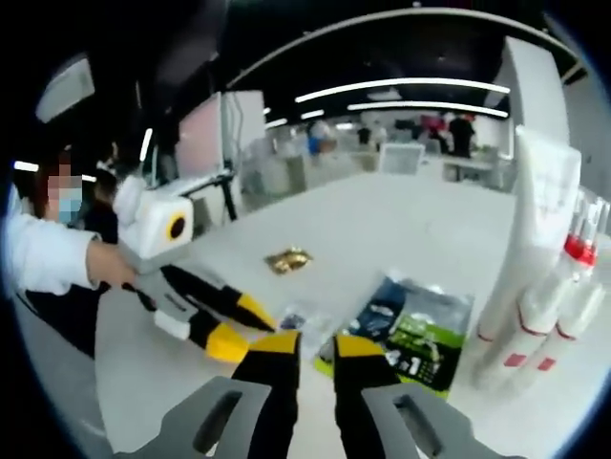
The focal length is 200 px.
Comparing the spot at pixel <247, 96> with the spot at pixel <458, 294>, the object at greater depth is the spot at pixel <247, 96>.
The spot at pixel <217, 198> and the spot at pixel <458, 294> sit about 2.1 meters from each other.
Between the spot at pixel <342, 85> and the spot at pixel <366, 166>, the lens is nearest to the spot at pixel <366, 166>.
